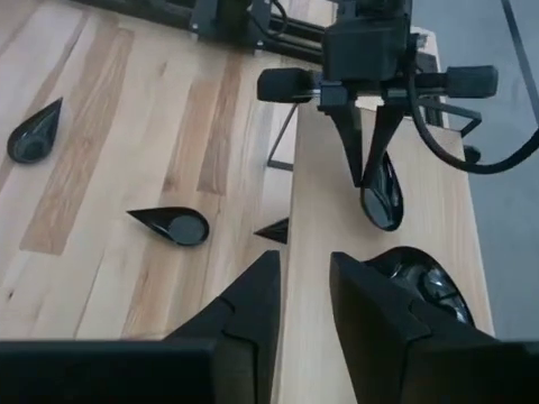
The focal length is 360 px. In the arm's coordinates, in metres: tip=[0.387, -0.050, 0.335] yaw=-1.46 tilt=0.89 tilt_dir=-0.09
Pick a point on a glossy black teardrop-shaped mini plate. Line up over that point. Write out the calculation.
Glossy black teardrop-shaped mini plate: pixel (382, 195)
Where the gripper would land: (206, 367)
Offset right in the picture ~ 0.132 m
Offset up in the picture ~ 0.134 m
Picture right, in the arm's axes = (cos(yaw), sin(yaw)) = (cos(-1.46), sin(-1.46)) = (0.111, -0.994)
Picture up, in the arm's axes = (-sin(yaw), cos(yaw)) = (0.994, 0.111)
Move = offset right * picture right + offset up * picture up = 0.132 * (0.111, -0.994) + 0.134 * (0.994, 0.111) = (0.148, -0.116) m
Goal = tip + move = (0.387, -0.050) + (0.148, -0.116) = (0.535, -0.166) m
Length of the move = sqrt(0.148**2 + (-0.116)**2) = 0.188 m
Lined up before the move (within 0.02 m)? 0.188 >= 0.02, so no
